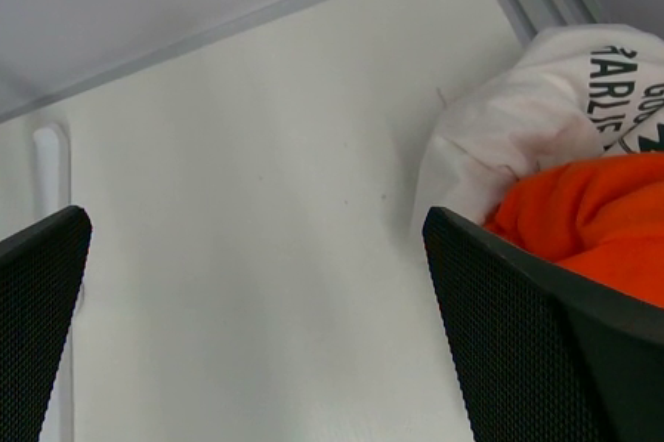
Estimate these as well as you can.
Input: Robot gripper question: is the orange garment @ (632, 222) more than 100mm from the fingertips in a straight line?
A: No
B: Yes
Output: B
Input: To line up sideways with the cloth @ (592, 90), should the gripper move to the left or to the right?
A: right
B: left
Output: A
Input: Which direction on screen, down or up, brings the cloth @ (592, 90) to the orange garment @ (632, 222)?
A: down
B: up
Output: A
